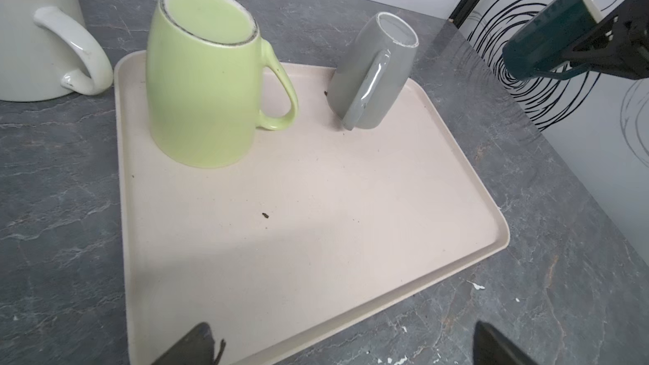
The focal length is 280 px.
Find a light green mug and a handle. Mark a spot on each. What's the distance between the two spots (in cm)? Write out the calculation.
Light green mug: pixel (208, 54), depth ≈ 16.8 cm
Handle: pixel (48, 18), depth ≈ 17.1 cm
Gap across the image ≈ 10.3 cm
Depth gap = 17.1 - 16.8 = 0.3 cm
Distance = √(gap across the image² + depth gap²) = √(10.3² + 0.3²) = 10.3 cm
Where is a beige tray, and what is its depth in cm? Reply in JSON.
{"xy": [377, 202], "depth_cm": 29.5}
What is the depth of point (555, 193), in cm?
47.4
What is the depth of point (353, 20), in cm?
49.7
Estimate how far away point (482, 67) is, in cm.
64.3
